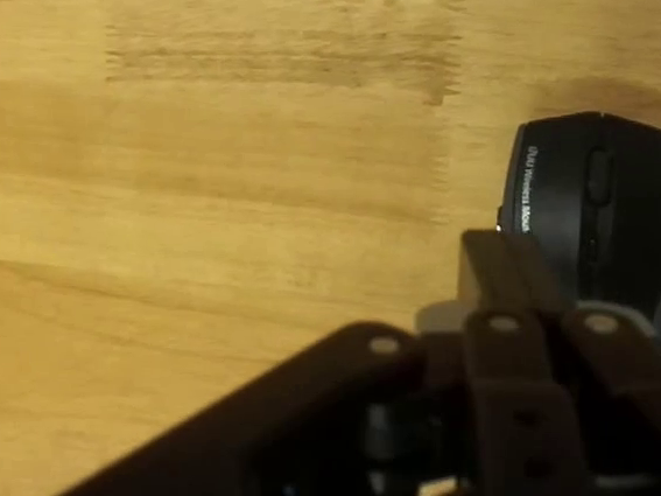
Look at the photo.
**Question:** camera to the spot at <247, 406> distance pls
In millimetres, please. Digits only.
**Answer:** 108

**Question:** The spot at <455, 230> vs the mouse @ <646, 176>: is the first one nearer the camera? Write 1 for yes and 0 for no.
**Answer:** 0

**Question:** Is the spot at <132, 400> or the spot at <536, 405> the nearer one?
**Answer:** spot at <536, 405>

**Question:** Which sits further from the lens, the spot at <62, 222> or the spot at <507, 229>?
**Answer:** spot at <62, 222>

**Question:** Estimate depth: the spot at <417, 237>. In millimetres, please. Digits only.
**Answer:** 322

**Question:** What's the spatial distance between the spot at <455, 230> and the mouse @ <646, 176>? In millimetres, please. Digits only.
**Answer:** 73

